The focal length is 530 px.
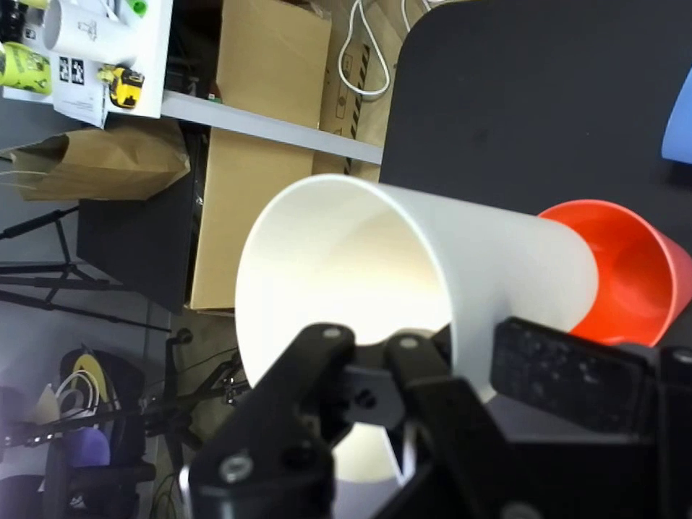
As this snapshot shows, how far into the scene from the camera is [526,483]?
0.073m

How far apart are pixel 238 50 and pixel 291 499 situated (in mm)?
1303

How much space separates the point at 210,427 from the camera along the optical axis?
2122 mm

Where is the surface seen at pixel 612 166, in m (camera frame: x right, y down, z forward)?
(0.205, -0.072, 0.394)

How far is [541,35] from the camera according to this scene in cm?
43.4

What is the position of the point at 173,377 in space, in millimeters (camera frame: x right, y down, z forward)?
(-695, 482, 2230)

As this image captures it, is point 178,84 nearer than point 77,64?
No

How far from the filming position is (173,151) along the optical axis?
124.9 centimetres

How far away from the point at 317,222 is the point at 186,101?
3.073 feet

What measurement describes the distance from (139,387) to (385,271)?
165.7 centimetres

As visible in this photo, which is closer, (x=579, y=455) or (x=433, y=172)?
(x=579, y=455)

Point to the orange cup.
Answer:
(649,288)

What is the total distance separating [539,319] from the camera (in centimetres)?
17.8

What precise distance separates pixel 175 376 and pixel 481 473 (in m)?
2.320

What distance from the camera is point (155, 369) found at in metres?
2.289

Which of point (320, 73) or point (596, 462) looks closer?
point (596, 462)

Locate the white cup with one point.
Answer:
(505,249)

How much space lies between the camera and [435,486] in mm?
84

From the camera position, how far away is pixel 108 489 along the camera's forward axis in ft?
5.672
